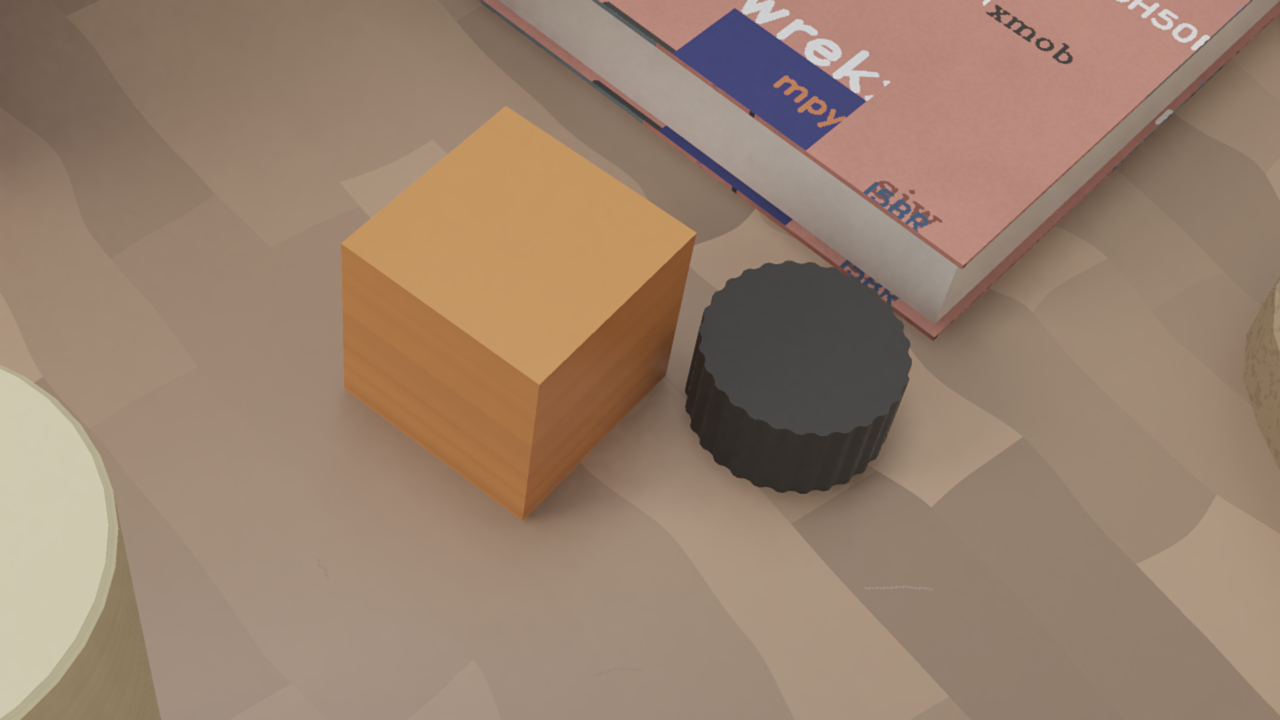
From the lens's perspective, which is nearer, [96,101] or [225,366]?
[225,366]

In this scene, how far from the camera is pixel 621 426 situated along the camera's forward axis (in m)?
0.280

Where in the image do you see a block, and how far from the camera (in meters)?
[511, 308], 0.248 meters

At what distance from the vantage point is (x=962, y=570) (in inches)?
10.72

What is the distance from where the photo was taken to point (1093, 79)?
306 millimetres

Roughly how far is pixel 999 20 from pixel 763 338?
3.02 inches

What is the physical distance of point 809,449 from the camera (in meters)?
0.268

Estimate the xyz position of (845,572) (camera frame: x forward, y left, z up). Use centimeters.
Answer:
(27.0, -2.9, -3.0)

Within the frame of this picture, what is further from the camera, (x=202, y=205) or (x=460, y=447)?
(x=202, y=205)

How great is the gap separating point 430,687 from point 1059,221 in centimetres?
13.1

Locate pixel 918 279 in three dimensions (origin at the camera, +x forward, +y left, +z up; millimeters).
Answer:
(293, -43, 12)

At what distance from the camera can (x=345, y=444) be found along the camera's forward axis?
0.895 ft

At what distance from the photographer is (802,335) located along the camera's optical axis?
27.4 cm

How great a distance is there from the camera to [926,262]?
0.289m

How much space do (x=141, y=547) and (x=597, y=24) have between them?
0.370ft

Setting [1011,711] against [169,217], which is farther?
[169,217]

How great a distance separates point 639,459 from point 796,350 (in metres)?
0.028

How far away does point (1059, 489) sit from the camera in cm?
28.2
